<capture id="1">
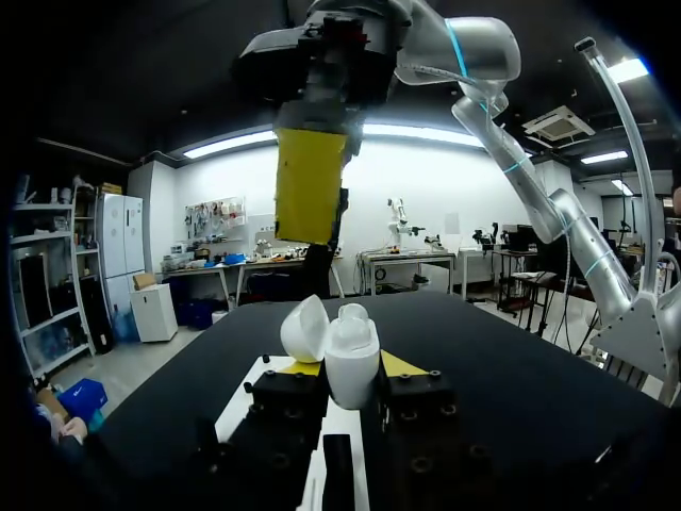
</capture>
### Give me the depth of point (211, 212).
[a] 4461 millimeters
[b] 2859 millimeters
b

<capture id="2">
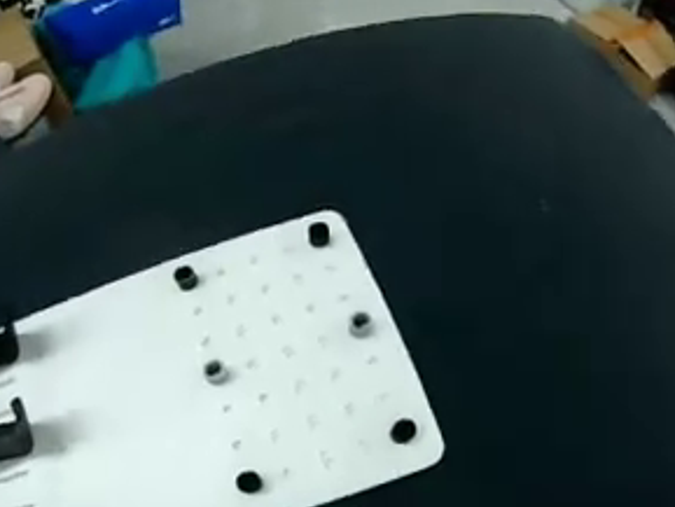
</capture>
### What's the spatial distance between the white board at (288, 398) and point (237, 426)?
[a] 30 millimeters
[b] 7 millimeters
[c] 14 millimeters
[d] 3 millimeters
a

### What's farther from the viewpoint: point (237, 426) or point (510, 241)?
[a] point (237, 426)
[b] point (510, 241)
b

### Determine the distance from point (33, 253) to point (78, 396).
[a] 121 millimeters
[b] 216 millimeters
a

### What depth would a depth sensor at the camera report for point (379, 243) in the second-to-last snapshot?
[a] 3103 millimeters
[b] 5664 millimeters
a

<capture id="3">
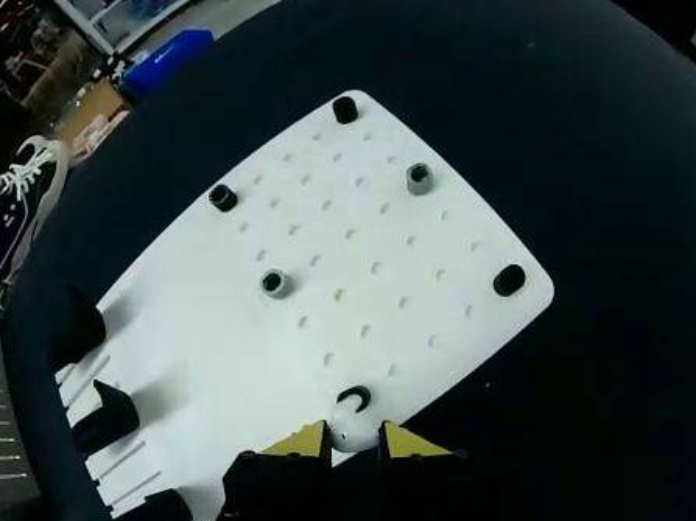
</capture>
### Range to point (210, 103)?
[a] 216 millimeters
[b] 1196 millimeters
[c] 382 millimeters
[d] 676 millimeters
a

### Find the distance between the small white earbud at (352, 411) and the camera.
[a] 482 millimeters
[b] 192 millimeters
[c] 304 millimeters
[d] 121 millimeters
d

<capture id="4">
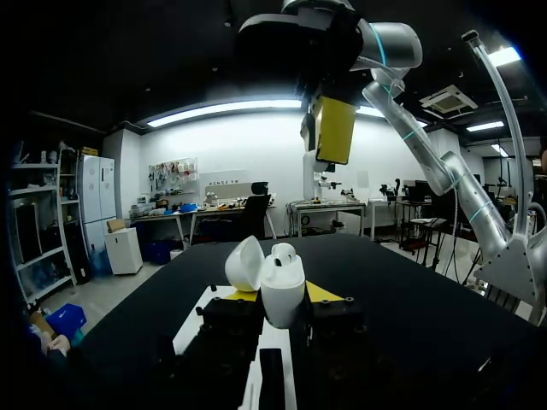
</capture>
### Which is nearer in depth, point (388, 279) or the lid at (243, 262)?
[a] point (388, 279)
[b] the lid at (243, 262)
b

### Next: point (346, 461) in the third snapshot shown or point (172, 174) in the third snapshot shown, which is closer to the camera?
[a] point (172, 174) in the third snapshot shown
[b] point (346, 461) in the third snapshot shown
b

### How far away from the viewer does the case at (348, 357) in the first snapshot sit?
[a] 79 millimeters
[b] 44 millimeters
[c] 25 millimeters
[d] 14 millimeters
a

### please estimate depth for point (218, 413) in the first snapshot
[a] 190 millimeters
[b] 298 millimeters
a

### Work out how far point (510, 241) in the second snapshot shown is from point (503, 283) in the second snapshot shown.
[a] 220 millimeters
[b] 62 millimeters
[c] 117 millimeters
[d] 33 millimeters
d

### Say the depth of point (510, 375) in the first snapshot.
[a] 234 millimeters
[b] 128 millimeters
a

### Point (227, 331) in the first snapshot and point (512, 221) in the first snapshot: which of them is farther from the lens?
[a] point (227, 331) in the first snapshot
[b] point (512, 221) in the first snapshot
b

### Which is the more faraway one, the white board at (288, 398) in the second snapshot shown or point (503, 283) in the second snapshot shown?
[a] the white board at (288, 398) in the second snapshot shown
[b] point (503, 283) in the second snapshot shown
b

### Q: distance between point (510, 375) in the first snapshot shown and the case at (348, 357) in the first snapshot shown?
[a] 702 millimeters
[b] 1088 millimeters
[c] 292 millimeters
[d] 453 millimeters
c

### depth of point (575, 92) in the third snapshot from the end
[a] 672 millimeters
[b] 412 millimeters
b

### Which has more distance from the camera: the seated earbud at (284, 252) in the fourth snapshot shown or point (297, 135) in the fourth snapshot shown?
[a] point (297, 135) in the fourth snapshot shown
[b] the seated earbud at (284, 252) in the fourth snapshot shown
a

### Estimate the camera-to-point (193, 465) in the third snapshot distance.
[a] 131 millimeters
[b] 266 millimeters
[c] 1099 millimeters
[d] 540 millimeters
a

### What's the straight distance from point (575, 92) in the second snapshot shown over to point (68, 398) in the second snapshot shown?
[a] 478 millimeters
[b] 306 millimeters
a

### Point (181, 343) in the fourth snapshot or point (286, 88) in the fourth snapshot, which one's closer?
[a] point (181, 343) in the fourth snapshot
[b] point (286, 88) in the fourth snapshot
a

